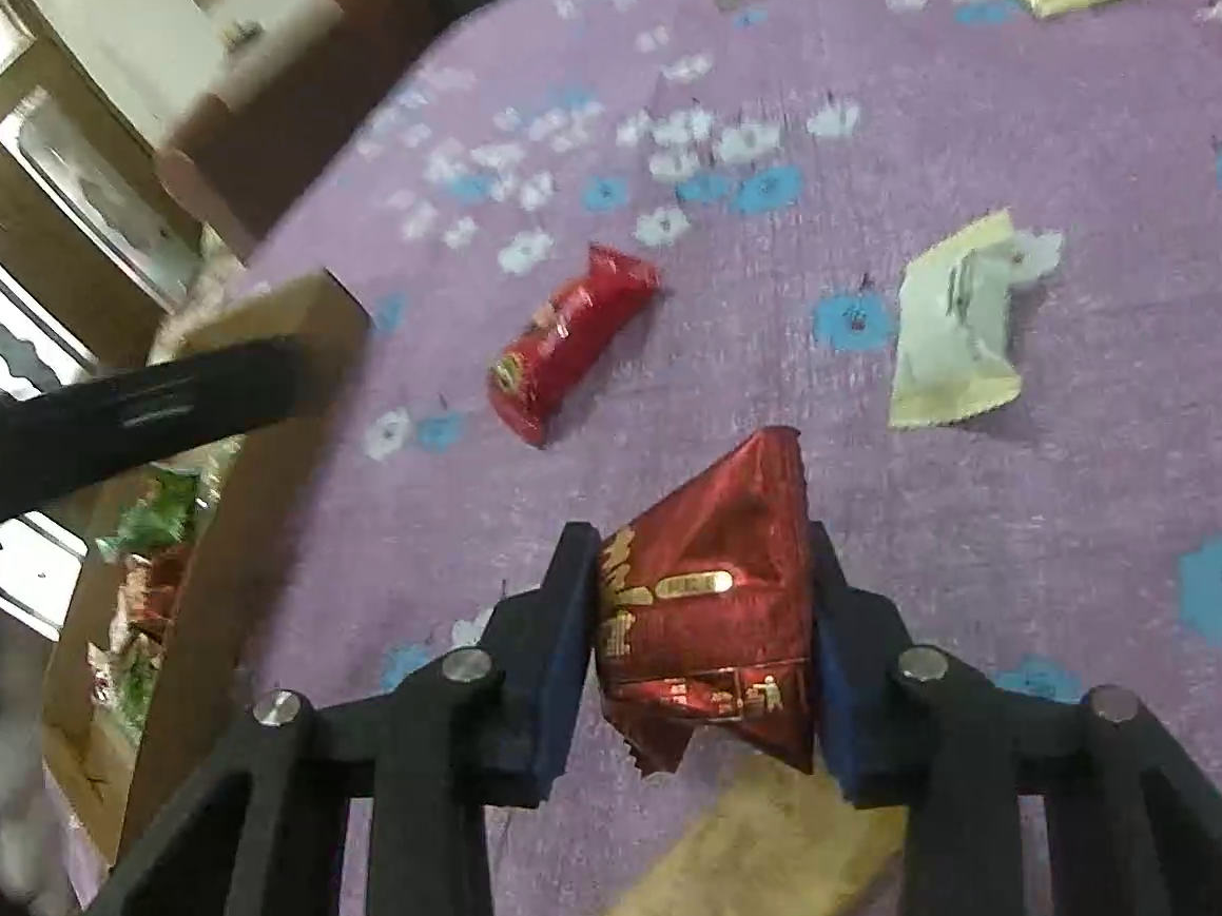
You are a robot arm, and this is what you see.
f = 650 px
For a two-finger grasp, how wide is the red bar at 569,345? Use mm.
~24 millimeters
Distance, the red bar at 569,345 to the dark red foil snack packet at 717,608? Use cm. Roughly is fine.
~12 centimeters
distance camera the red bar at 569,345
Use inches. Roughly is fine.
~8 inches
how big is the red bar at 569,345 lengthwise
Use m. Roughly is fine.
~0.07 meters
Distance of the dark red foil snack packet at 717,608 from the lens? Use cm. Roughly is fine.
~9 centimeters
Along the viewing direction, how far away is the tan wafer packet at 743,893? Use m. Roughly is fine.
~0.09 meters
